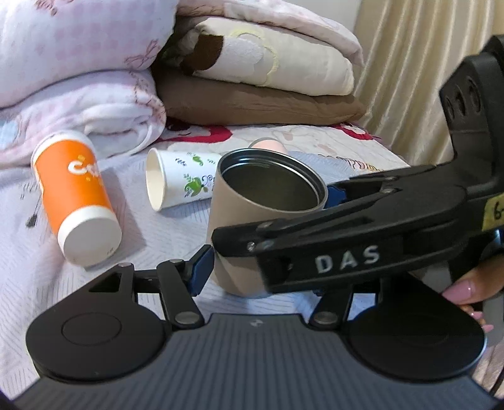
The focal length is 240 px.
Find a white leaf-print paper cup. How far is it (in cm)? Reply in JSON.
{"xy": [179, 179], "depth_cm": 22.3}
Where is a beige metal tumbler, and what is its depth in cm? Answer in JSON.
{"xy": [240, 209], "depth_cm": 12.8}
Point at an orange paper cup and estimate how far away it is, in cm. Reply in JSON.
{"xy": [75, 198], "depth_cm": 15.3}
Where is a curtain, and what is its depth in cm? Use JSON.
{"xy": [409, 63], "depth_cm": 79.4}
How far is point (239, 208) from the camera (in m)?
0.129
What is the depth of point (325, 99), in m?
0.641
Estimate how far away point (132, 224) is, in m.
0.222
